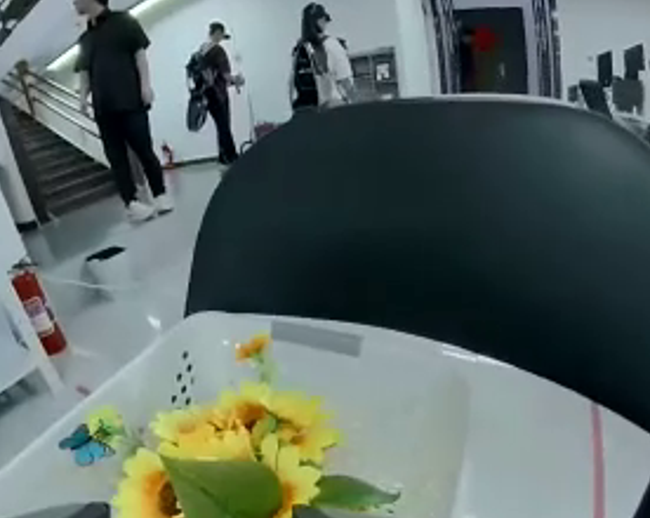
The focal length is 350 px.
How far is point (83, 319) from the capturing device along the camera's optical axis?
60.10 inches

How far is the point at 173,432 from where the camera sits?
22.3cm

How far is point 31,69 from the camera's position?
13.020ft

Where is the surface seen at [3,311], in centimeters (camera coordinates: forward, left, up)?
(85.0, 104.4, -13.5)

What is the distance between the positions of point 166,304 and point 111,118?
1510mm

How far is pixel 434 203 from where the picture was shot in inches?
10.90

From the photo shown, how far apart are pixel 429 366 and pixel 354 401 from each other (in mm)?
72

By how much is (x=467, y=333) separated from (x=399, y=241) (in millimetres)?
83

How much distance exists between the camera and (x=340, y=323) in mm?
301

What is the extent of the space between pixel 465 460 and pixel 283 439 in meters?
0.11

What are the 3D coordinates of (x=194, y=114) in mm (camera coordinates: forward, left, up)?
(3791, 1361, 1681)

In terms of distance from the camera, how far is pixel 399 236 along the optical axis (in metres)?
0.29

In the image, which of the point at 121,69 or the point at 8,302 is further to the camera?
the point at 121,69

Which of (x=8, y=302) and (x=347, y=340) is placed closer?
(x=347, y=340)

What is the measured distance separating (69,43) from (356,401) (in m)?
6.05

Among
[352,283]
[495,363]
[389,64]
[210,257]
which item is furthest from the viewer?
[389,64]

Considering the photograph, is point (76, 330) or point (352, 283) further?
point (76, 330)

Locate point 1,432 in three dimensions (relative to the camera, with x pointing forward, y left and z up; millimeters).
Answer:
(801, 1111, -589)

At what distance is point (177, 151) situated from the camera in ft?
16.00

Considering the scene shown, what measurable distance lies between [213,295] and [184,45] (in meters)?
5.04

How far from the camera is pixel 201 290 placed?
347 mm

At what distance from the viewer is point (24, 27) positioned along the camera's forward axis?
355.5 cm

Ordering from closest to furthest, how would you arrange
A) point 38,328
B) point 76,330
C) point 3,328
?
point 3,328, point 38,328, point 76,330
